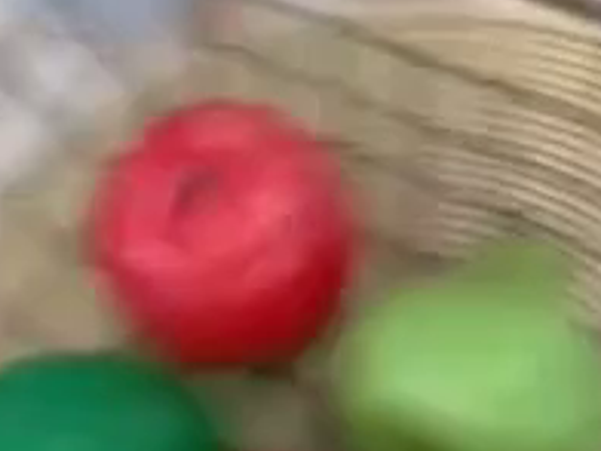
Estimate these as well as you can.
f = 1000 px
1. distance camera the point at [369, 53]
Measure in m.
Close to 0.380 m.
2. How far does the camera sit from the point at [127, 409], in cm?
Approximately 26.9 cm.
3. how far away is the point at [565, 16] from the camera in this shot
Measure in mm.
Somewhere near 371 mm.
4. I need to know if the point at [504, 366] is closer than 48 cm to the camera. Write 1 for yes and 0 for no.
1
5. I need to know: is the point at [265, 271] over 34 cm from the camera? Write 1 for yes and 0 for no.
0
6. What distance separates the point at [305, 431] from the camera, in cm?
Roughly 31.8 cm from the viewpoint.
